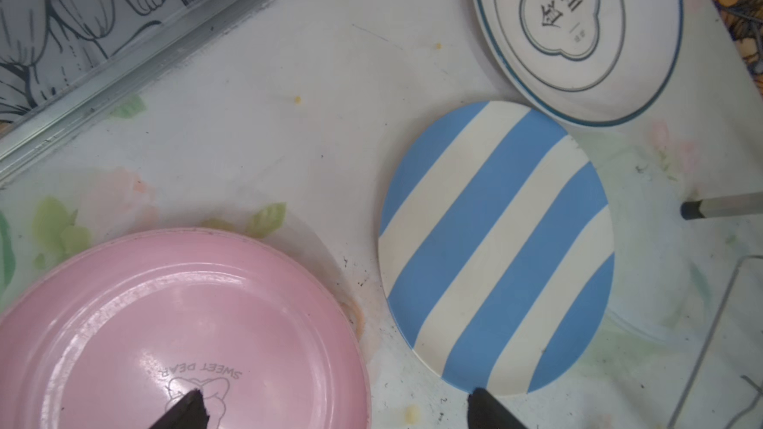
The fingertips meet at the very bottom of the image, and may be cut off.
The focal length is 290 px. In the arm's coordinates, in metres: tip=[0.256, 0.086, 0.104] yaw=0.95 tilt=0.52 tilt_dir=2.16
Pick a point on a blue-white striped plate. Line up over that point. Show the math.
Blue-white striped plate: pixel (499, 244)
Going straight down, the gripper lands at: (311, 329)
Offset right in the picture ≈ 0.143 m
Offset up in the picture ≈ 0.052 m
Picture right, in the arm's axes = (cos(yaw), sin(yaw)) = (cos(0.95), sin(0.95)) = (0.582, 0.813)
Picture up, in the arm's axes = (-sin(yaw), cos(yaw)) = (-0.813, 0.582)
Move = offset right * picture right + offset up * picture up = 0.143 * (0.582, 0.813) + 0.052 * (-0.813, 0.582) = (0.041, 0.147) m
Target = tip + move = (0.256, 0.086) + (0.041, 0.147) = (0.297, 0.233) m
Length of the move = sqrt(0.041^2 + 0.147^2) = 0.153 m
Lined up to begin with (within 0.02 m)? 0.153 >= 0.02, so no
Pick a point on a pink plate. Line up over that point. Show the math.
Pink plate: pixel (159, 334)
Going straight down, the gripper lands at: (311, 329)
Offset right in the picture ≈ -0.089 m
Offset up in the picture ≈ 0.003 m
Picture right, in the arm's axes = (cos(yaw), sin(yaw)) = (cos(0.95), sin(0.95)) = (0.582, 0.813)
Picture up, in the arm's axes = (-sin(yaw), cos(yaw)) = (-0.813, 0.582)
Move = offset right * picture right + offset up * picture up = -0.089 * (0.582, 0.813) + 0.003 * (-0.813, 0.582) = (-0.054, -0.071) m
Target = tip + move = (0.256, 0.086) + (-0.054, -0.071) = (0.202, 0.015) m
Length of the move = sqrt((-0.054)^2 + (-0.071)^2) = 0.089 m
Lined up to begin with (within 0.02 m)? 0.089 >= 0.02, so no
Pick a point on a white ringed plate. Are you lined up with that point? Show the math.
White ringed plate: pixel (581, 56)
Going straight down, the gripper lands at: (311, 329)
Offset right in the picture ≈ 0.224 m
Offset up in the picture ≈ 0.199 m
Picture right, in the arm's axes = (cos(yaw), sin(yaw)) = (cos(0.95), sin(0.95)) = (0.582, 0.813)
Picture up, in the arm's axes = (-sin(yaw), cos(yaw)) = (-0.813, 0.582)
Move = offset right * picture right + offset up * picture up = 0.224 * (0.582, 0.813) + 0.199 * (-0.813, 0.582) = (-0.031, 0.298) m
Target = tip + move = (0.256, 0.086) + (-0.031, 0.298) = (0.225, 0.384) m
Length of the move = sqrt((-0.031)^2 + 0.298^2) = 0.300 m
Lined up (within 0.02 m)? 0.300 >= 0.02, so no
